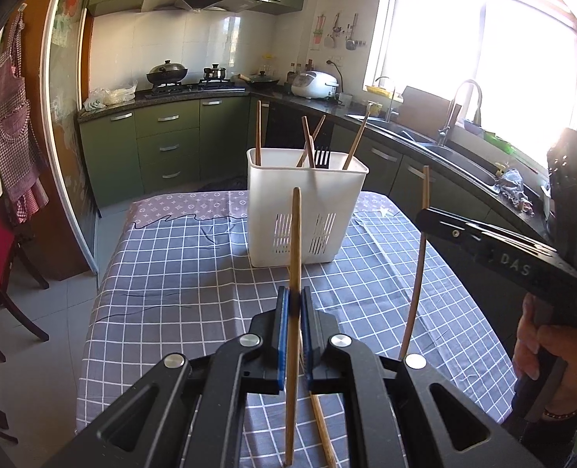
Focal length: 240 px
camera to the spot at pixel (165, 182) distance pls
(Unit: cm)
162.0
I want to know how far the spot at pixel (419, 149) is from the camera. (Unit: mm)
793
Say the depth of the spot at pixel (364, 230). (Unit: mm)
446
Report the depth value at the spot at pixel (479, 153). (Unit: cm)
95.1
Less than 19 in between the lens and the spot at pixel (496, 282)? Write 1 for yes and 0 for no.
0
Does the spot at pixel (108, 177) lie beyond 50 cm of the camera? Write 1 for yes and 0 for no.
1
